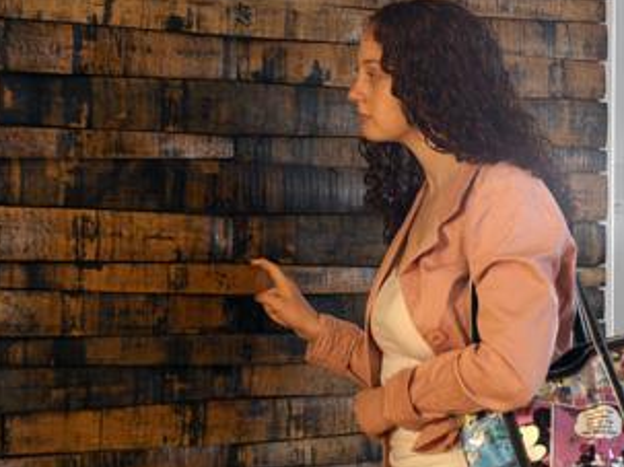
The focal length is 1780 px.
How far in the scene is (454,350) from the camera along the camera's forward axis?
2834mm

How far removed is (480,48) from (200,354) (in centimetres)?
93

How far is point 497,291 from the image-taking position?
9.03 feet

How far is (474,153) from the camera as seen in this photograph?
2.91m

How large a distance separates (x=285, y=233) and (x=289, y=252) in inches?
1.5

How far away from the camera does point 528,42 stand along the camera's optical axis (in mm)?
3974

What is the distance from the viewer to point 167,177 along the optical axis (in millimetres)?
3457

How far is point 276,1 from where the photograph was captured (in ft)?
11.8

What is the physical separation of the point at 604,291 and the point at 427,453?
131 cm

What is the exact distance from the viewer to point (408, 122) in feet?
9.70

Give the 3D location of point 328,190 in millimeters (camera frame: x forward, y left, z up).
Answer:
(3694, -34, 90)

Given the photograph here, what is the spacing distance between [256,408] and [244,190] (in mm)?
444

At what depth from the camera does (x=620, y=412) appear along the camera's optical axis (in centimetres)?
289

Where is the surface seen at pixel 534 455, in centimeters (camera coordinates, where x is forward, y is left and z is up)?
(284, -35, -35)

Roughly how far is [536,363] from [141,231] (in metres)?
0.97

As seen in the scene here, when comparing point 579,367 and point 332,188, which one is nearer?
point 579,367

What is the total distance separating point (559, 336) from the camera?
119 inches

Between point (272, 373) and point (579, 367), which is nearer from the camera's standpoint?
point (579, 367)

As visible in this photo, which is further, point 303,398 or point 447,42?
point 303,398

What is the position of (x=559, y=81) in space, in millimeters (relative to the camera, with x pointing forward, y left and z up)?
(4022, -557, 344)

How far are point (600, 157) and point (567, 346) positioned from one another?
1144mm
